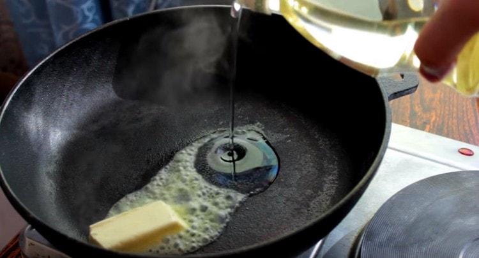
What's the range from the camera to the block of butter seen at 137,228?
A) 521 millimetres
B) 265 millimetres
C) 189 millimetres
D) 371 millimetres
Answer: A
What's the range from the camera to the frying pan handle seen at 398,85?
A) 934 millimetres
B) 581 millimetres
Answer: B
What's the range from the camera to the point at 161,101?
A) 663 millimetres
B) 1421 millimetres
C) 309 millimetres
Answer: A
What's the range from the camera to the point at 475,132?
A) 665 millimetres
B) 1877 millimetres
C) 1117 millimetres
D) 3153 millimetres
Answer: A
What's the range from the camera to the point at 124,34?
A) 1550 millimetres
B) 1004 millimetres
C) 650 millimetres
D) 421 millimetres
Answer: C
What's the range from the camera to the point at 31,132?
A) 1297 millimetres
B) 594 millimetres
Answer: B
